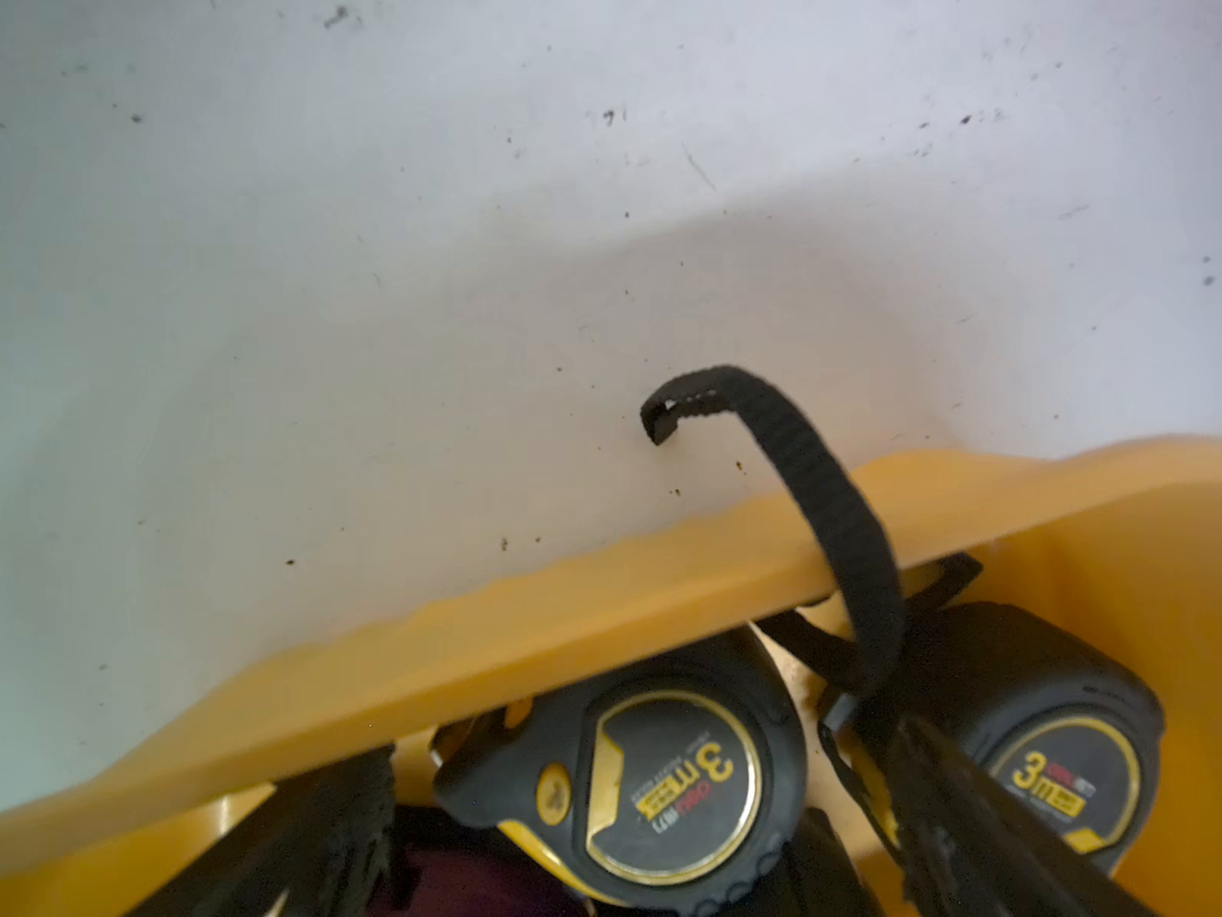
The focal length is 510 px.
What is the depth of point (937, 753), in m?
0.083
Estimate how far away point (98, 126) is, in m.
0.106
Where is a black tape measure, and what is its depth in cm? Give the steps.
Pixel: (641, 781)
Opposite edges: (514, 841), (804, 744)
Size in the image = √((804 − 514)² + (841 − 744)²) = 306 px
True size ≈ 6.0 cm
Distance = focal length × true size ÷ size in the image = 510 × 6.0 ÷ 306 = 10.0 cm
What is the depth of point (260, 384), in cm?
11.6
